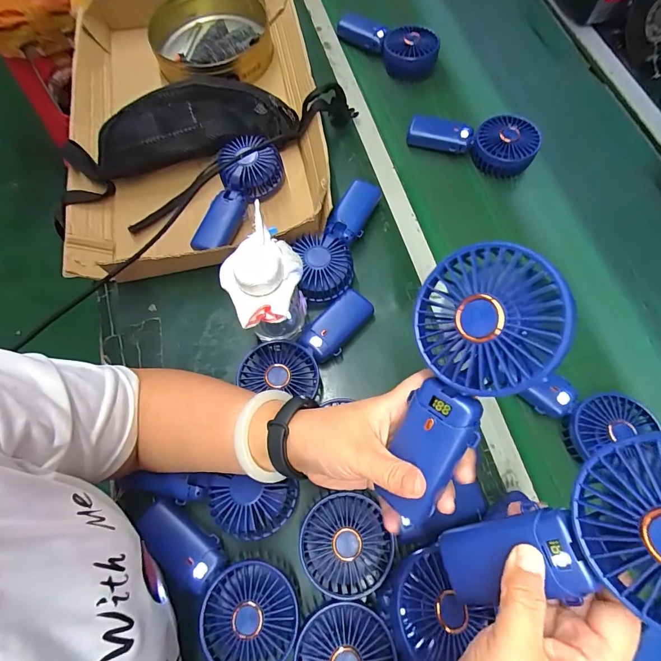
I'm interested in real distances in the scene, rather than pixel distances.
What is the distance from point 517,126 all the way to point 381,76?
254 millimetres

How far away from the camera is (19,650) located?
0.634ft

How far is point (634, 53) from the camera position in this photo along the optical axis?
0.66 metres

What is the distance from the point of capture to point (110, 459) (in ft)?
1.06

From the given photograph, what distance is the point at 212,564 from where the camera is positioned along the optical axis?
36.5cm

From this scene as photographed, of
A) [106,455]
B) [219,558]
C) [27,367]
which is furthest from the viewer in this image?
[219,558]

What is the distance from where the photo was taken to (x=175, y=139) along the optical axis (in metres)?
0.51

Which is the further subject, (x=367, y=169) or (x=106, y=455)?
(x=367, y=169)

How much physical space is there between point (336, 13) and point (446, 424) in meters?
0.89

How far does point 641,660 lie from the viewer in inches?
13.64

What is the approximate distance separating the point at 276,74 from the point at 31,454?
648 millimetres

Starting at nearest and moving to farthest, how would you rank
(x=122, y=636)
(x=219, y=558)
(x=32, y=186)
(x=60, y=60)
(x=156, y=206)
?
(x=122, y=636), (x=219, y=558), (x=156, y=206), (x=60, y=60), (x=32, y=186)

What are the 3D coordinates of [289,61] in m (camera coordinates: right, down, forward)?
(-0.065, -0.434, 0.620)

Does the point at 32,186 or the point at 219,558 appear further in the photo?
the point at 32,186

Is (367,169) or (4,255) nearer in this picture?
(367,169)

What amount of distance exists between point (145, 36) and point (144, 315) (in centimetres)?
46.2

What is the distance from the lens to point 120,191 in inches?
21.06

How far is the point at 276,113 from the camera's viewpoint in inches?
21.15

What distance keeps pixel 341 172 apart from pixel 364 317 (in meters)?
0.25

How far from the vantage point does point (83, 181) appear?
0.53 m

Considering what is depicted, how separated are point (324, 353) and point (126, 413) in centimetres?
20.5

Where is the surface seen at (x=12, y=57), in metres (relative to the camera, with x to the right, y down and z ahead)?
(-0.784, -0.672, 0.950)

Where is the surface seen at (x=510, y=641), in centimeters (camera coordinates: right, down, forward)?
(8.9, 15.4, 19.0)
